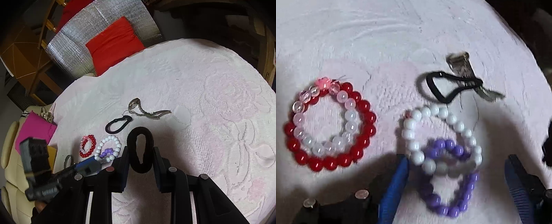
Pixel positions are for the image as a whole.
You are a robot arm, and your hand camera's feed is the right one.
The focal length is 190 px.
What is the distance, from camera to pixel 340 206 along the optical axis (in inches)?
3.04

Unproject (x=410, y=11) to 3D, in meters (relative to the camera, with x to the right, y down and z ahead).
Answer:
(-0.011, -0.132, 0.224)

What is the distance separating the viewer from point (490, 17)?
38.9 cm

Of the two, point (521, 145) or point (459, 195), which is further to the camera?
point (521, 145)

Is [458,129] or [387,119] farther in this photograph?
[458,129]

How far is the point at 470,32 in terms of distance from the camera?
0.28 meters

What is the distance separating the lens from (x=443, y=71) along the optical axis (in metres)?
0.18

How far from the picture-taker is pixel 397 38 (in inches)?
7.17

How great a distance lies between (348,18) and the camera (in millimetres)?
166

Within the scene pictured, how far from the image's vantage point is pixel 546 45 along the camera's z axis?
583 mm

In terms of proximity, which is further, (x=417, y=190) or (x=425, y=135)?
(x=425, y=135)

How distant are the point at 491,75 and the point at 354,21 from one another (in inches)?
7.61

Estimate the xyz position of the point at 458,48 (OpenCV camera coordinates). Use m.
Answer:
(0.055, -0.084, 0.231)

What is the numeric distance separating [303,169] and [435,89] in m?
0.12

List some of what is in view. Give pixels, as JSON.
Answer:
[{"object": "white bracelet", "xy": [438, 138]}, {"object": "metal watch", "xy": [470, 74]}, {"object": "red bracelet", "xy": [330, 141]}, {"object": "thin black hair tie", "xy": [443, 87]}, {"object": "purple bracelet", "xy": [452, 193]}]

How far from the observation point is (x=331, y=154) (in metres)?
0.10

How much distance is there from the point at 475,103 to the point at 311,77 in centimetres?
16.1

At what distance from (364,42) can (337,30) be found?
3.0 centimetres
